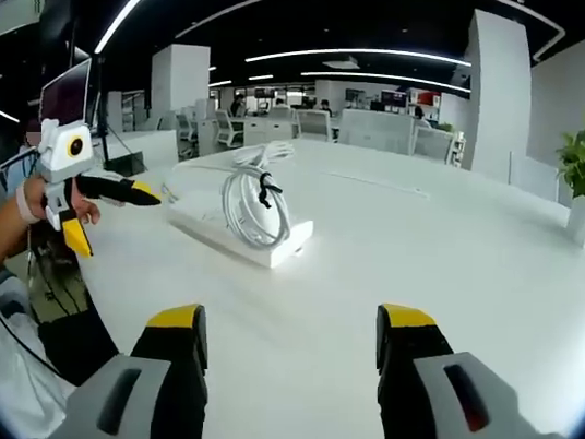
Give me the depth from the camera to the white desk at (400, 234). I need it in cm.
Depth: 31.8 cm.

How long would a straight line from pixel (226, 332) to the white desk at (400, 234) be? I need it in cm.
Estimated: 27.0 cm.

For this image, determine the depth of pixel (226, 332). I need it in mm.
Depth: 167 mm.

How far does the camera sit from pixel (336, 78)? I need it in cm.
I'd say 446.8 cm.

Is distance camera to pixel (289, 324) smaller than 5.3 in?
no

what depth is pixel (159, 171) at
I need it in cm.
60.0 cm, roughly.

